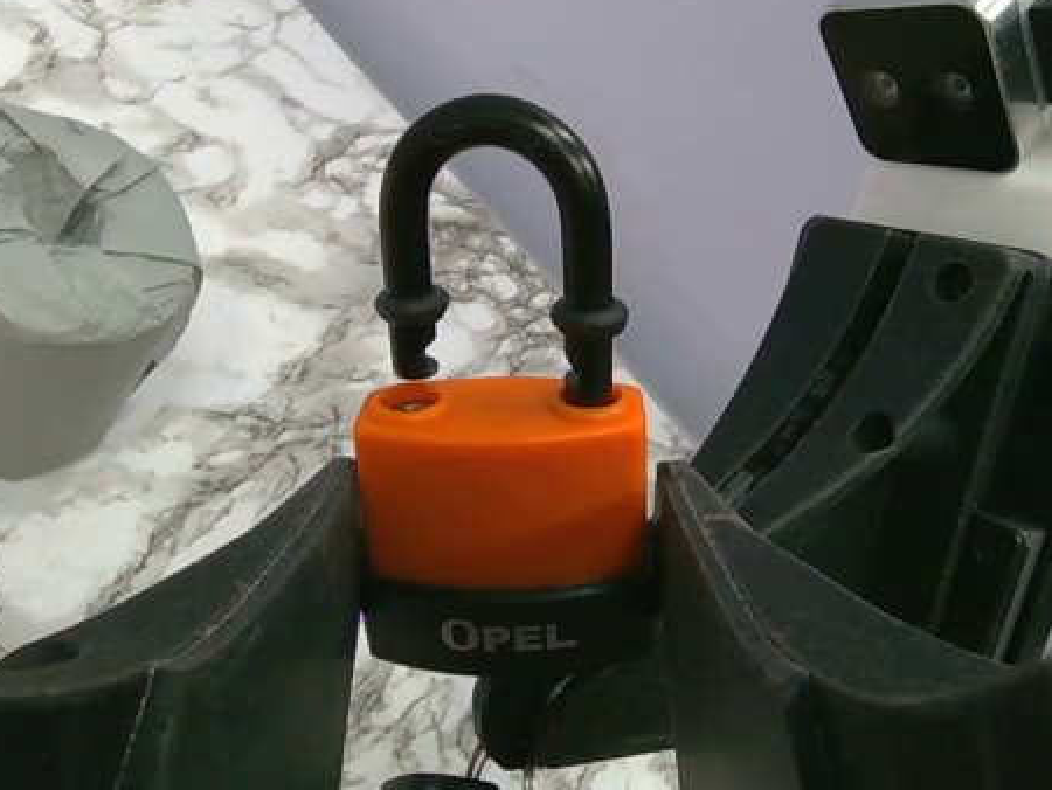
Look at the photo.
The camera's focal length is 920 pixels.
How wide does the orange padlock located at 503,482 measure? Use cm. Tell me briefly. The orange padlock located at 503,482 is roughly 3.5cm across.
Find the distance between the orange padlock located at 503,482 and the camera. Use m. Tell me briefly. Measured from the camera, the orange padlock located at 503,482 is 0.127m away.
